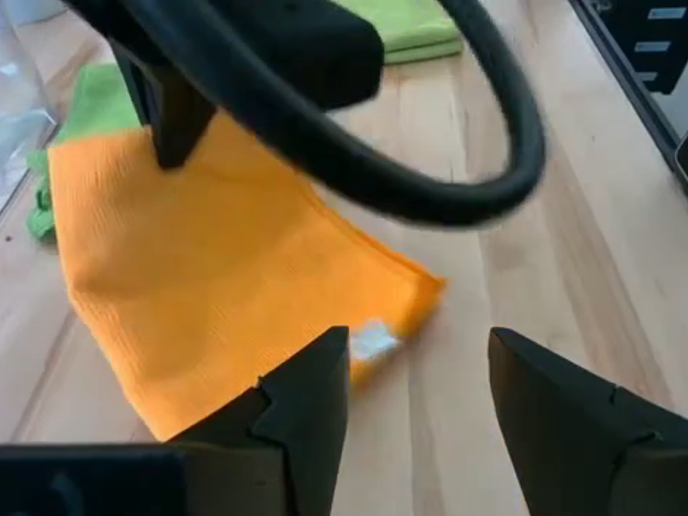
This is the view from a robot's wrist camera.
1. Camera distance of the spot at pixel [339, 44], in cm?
14.7
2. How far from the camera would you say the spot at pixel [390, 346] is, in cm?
23.7
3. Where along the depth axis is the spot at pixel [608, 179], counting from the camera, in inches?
12.1
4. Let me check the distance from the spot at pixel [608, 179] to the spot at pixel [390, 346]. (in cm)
19.6
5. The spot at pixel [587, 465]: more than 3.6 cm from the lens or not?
yes
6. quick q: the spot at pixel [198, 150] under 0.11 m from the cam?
no
